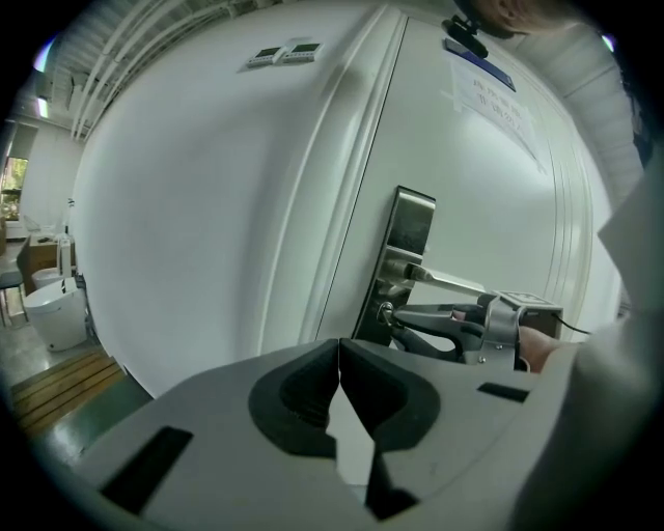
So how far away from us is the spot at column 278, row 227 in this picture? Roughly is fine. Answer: That's 9 in.
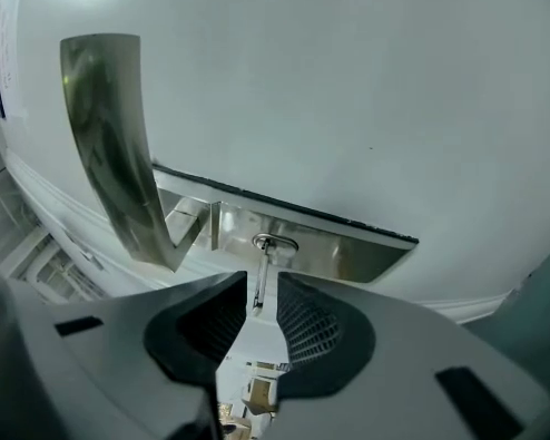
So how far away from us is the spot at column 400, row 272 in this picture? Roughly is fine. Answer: That's 6 in.
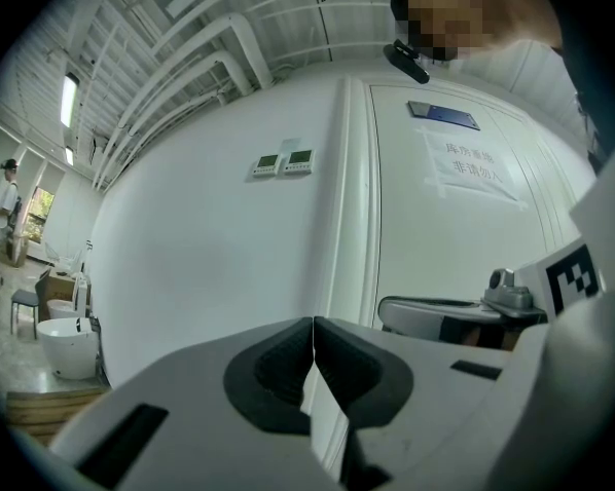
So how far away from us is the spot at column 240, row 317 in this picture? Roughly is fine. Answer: That's 14 in.
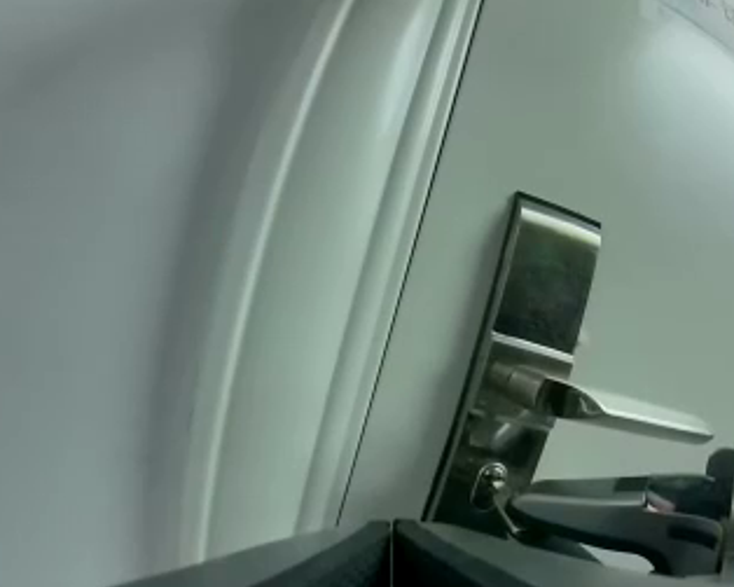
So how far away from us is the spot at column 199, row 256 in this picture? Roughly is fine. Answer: That's 9 in.
